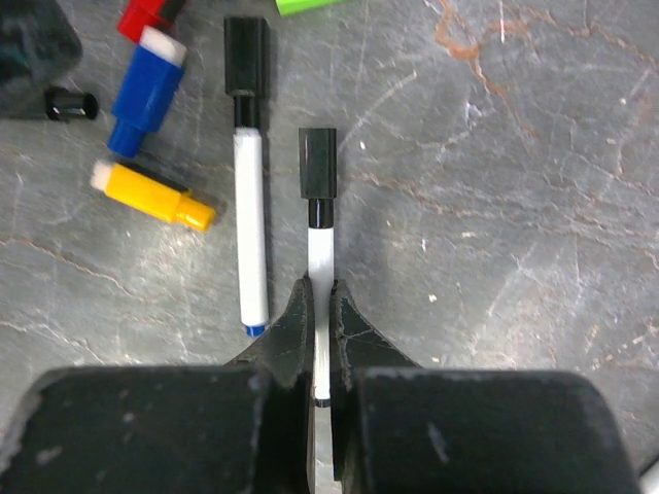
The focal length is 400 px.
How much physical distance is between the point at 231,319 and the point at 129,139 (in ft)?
0.24

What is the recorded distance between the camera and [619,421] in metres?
0.16

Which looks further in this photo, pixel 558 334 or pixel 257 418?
pixel 558 334

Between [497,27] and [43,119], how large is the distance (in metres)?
0.15

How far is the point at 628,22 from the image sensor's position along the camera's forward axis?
0.13m

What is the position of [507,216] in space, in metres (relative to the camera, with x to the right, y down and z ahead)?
(0.064, -0.011, 0.145)

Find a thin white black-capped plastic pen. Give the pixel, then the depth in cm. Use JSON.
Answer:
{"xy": [319, 247], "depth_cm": 13.8}

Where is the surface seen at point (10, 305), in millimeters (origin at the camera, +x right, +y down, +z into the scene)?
(-124, 22, 155)

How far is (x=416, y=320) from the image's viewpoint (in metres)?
0.15

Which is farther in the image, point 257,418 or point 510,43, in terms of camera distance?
point 510,43

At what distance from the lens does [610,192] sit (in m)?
0.14

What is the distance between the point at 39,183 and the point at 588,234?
20.1cm

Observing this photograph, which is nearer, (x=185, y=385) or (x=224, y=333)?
(x=185, y=385)

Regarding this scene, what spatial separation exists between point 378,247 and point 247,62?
7.6cm

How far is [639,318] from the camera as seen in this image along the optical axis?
0.503 ft

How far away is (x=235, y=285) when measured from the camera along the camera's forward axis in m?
0.15

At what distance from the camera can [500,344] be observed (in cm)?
15.6

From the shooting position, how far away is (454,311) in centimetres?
15.3
